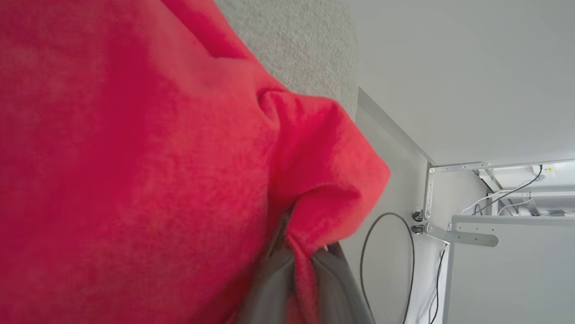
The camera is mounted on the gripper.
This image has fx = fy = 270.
what depth is the white cabinet near (x=542, y=288) at
Use centimeters. No need to be exact. Return JSON. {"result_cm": 74}
Can you tell how far the point at (x=427, y=285) is from the camera in centimeters? No need to be exact. Return JSON. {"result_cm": 102}
I'd like the distance from the camera to the point at (x=405, y=221). Use centimeters. No need to be exact. Return JSON. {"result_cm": 95}
Could you estimate how far the point at (x=444, y=239) is from the camera in centimeters? No need to be exact. Return JSON. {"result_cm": 101}
How far away from the viewer does the point at (x=453, y=276) sit in centimeters? No need to be exact. Return JSON. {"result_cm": 93}
